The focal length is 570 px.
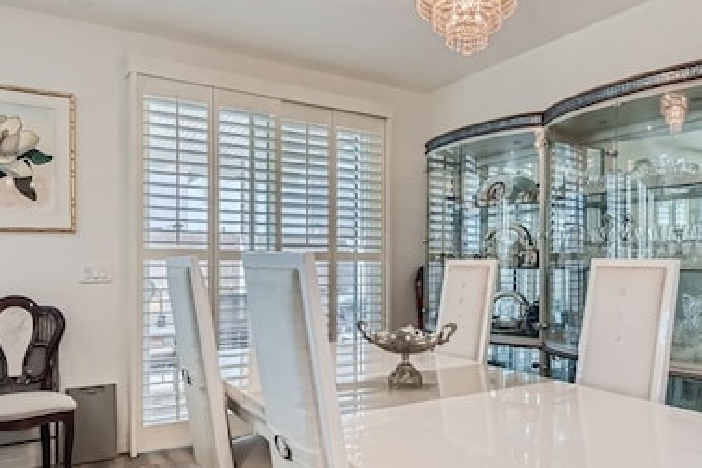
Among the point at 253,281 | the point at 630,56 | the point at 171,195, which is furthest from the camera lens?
the point at 171,195

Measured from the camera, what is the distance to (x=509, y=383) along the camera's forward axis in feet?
6.69

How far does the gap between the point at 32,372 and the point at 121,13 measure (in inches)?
84.7

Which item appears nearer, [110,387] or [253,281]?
[253,281]

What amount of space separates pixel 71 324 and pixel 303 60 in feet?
7.71

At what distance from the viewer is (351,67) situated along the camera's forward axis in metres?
4.41

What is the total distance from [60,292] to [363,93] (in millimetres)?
2631

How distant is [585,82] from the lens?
3.51 m

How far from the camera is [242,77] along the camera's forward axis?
4105 millimetres

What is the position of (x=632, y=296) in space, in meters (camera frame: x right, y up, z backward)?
(1.05, -0.23, -2.00)

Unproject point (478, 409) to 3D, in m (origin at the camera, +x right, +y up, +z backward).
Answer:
(0.39, -0.54, -1.68)

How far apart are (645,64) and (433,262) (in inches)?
80.4

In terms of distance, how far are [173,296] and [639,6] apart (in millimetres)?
2921

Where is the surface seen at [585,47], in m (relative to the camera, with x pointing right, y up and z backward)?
(1.47, 1.16, -3.51)

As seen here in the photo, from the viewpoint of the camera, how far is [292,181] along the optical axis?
427 centimetres

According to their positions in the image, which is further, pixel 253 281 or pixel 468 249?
pixel 468 249

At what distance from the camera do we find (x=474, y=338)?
268cm

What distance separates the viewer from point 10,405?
9.95ft

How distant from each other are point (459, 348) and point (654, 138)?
1517 mm

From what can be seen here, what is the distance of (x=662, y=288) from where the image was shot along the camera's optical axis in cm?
191

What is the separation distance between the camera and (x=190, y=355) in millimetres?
2038

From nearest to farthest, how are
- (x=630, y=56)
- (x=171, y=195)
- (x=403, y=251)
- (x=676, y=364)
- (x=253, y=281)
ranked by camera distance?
1. (x=253, y=281)
2. (x=676, y=364)
3. (x=630, y=56)
4. (x=171, y=195)
5. (x=403, y=251)

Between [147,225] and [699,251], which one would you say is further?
[147,225]
